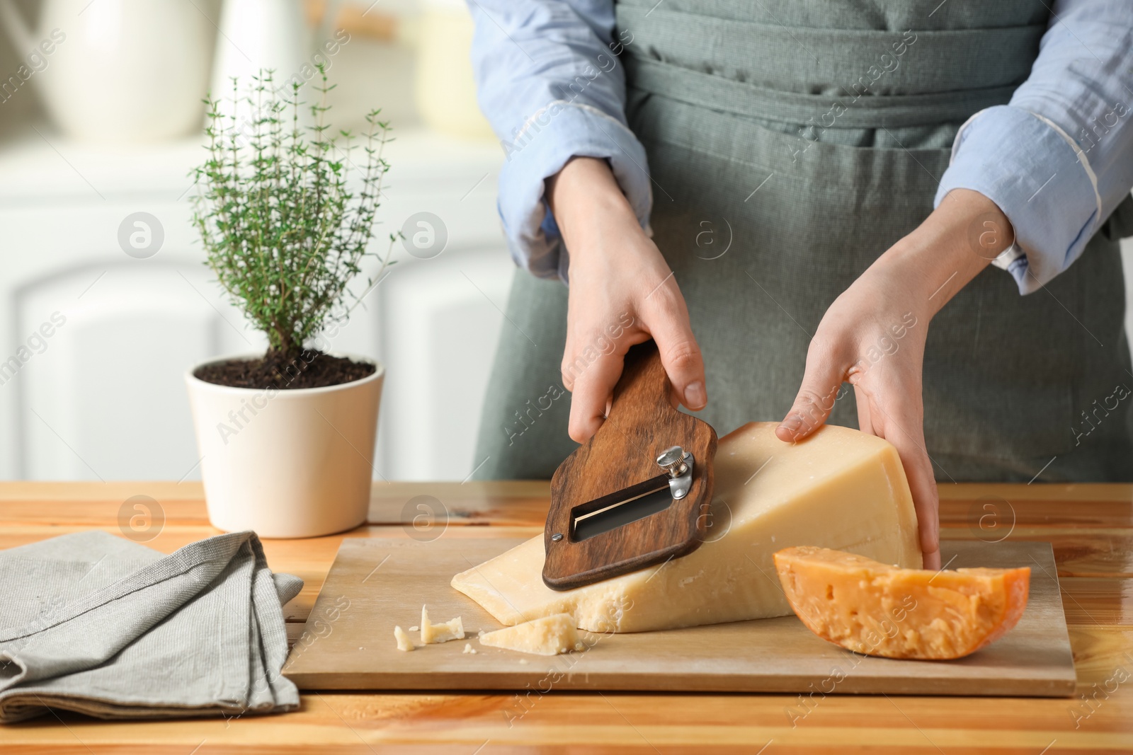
Not the length, the width: how wide is the cheese slicer? 0.078 m
From the camera's point of view, which is nearer: the cheese with orange rind or the rolled shirt cuff at <1028, 189>? the cheese with orange rind
How wide does the wedge of hard cheese at <738, 538> measure? 0.091 m
Could you tell me the width of the rolled shirt cuff at <1028, 189>? 0.100 m
Could you estimate how far the cheese slicer is from the camera? 0.805 m
What width must the gripper clear to close on the green thyme sprig? 0.106 m
real length of the cheese with orange rind? 0.110 m
